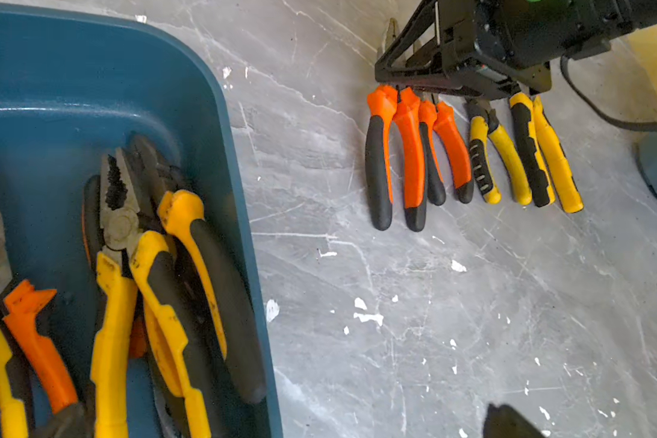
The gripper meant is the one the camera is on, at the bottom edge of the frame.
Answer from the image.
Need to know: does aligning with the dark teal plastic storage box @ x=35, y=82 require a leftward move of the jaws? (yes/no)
Yes.

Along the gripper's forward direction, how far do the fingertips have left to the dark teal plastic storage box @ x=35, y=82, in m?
I'd say 0.165 m.

